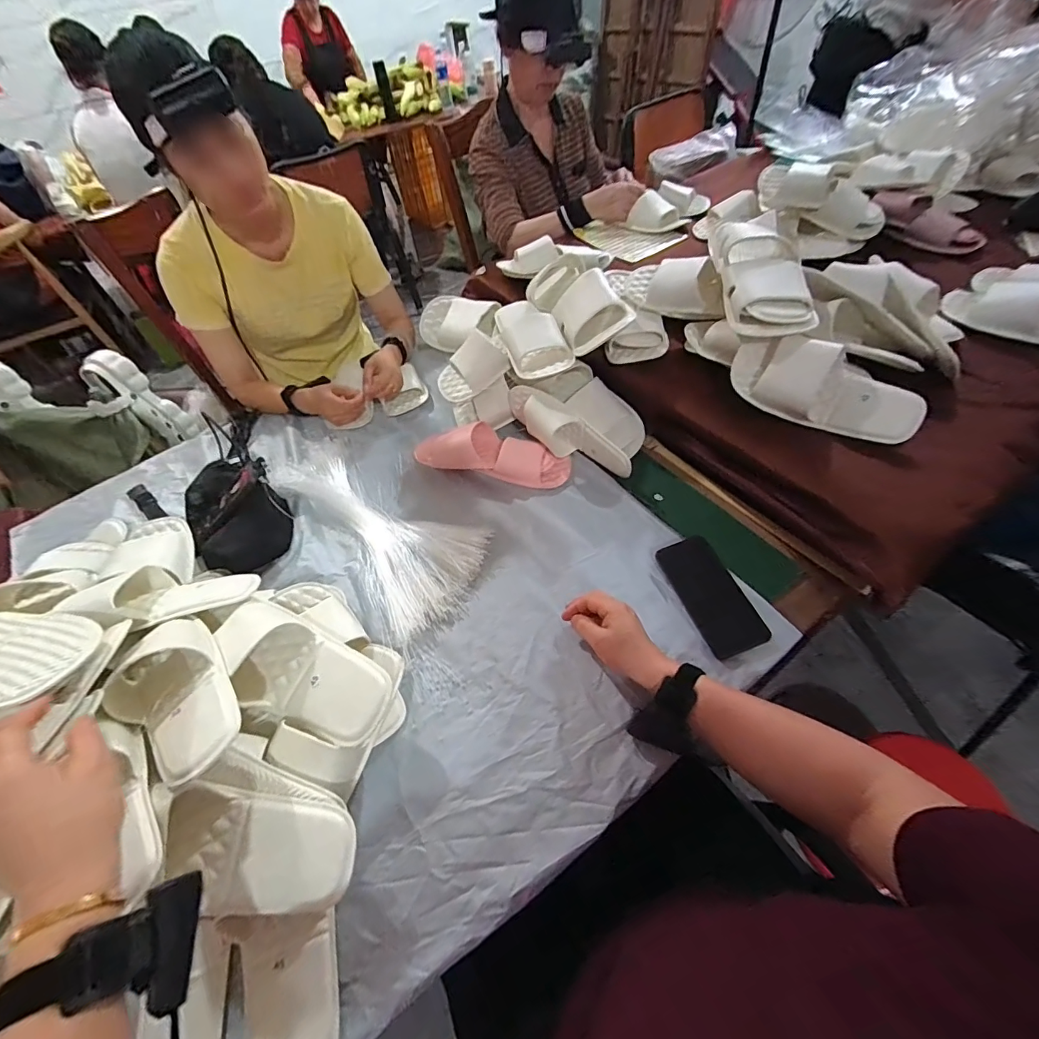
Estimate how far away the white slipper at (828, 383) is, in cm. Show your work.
Edge pixels: (732, 360), (927, 412)
Actual size across the line of sight ≈ 27.8 cm
Apparent size = √((927 - 732)² + (412 - 360)²) = 202 px
Focal length ≈ 460 px
Depth = focal length × actual size / apparent size = 460 × 27.8 / 202 = 63.3 cm
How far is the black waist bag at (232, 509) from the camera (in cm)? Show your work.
Edge pixels: (237, 458), (236, 574)
Actual size across the line of sight ≈ 18.9 cm
Apparent size = √((237 - 236)² + (574 - 458)²) = 116 px
Depth = focal length × actual size / apparent size = 460 × 18.9 / 116 = 74.9 cm
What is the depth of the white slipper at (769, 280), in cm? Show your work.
Edge pixels: (747, 222), (776, 337)
Actual size across the line of sight ≈ 17.8 cm
Apparent size = √((776 - 747)² + (337 - 222)²) = 119 px
Depth = focal length × actual size / apparent size = 460 × 17.8 / 119 = 68.8 cm
